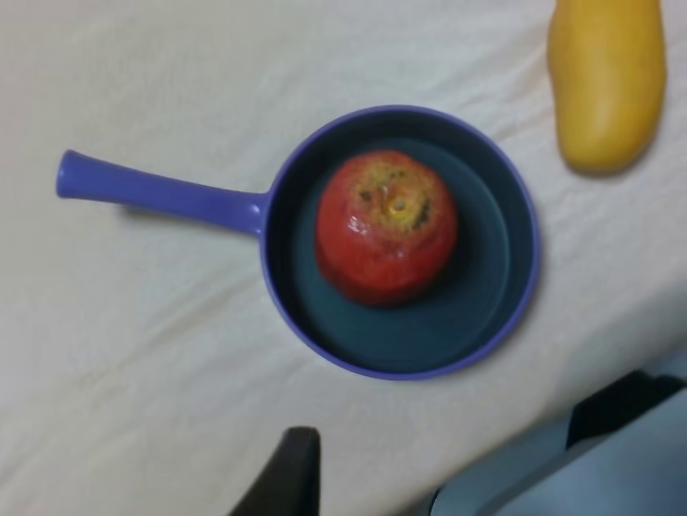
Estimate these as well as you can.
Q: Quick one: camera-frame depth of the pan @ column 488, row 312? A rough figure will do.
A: 0.35 meters
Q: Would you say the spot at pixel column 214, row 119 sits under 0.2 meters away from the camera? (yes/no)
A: no
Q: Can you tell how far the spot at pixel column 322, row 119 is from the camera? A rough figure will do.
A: 0.37 meters
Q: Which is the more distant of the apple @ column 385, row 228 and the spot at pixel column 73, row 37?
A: the spot at pixel column 73, row 37
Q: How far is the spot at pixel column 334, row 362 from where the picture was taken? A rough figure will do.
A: 0.32 meters
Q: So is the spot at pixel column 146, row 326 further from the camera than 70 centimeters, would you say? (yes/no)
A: no
